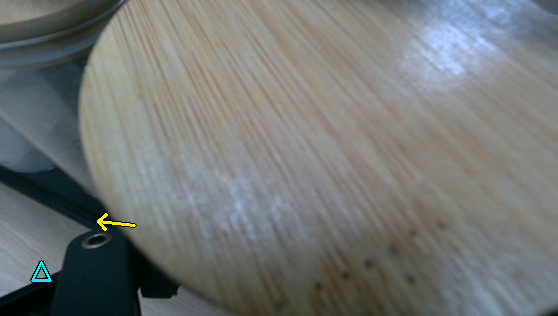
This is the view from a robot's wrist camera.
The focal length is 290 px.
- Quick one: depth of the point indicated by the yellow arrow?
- 0.197 m.
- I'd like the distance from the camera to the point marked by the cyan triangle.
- 0.187 m.
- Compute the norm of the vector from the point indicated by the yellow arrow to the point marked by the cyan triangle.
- 0.044 m.
